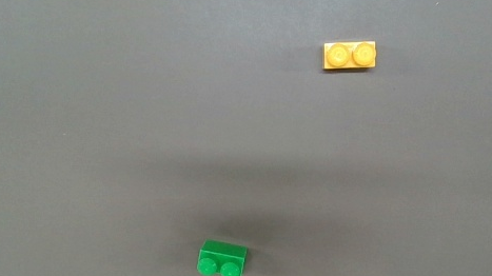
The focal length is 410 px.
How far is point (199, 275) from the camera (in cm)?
60.8
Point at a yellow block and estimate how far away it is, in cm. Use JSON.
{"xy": [340, 55], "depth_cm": 48.9}
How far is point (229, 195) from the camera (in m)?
0.580
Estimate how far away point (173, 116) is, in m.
0.560
